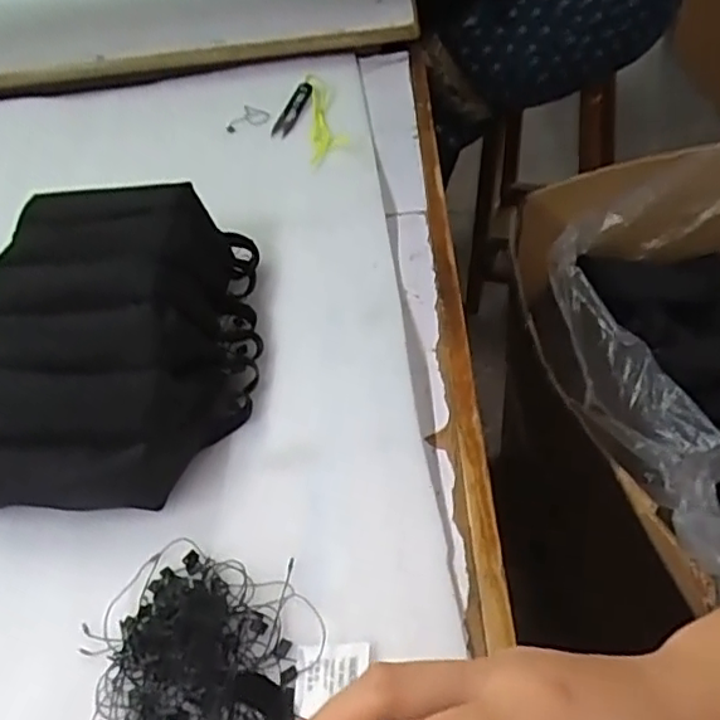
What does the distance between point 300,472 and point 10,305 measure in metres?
0.244

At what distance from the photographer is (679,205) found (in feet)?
3.339

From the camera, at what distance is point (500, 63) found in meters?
1.025

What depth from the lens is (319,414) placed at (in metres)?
0.537

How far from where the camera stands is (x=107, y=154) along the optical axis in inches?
32.97

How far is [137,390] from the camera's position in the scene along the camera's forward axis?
481mm

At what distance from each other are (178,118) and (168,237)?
322mm

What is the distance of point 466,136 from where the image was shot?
48.26 inches

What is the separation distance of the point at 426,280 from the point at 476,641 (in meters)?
0.309

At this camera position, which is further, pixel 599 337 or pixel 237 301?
pixel 599 337

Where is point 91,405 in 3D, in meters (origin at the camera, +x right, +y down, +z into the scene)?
(-0.182, 0.031, 0.485)

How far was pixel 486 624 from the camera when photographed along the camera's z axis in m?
0.409

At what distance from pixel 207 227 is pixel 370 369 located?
19.4 centimetres

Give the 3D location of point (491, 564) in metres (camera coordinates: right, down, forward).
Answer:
(0.080, 0.124, 0.435)

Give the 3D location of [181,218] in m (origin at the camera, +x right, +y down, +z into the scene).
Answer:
(-0.142, -0.113, 0.573)

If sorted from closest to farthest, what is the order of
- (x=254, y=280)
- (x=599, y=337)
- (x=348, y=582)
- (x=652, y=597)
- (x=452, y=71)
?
(x=348, y=582) → (x=254, y=280) → (x=599, y=337) → (x=452, y=71) → (x=652, y=597)

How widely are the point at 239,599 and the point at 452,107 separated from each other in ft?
2.954

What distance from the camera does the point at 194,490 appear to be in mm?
496

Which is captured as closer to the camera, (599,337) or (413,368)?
(413,368)

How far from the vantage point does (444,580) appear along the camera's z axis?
42.7 cm

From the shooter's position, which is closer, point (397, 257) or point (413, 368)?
point (413, 368)

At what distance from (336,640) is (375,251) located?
349 mm

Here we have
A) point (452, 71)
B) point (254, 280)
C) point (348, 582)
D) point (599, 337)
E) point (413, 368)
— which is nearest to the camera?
point (348, 582)
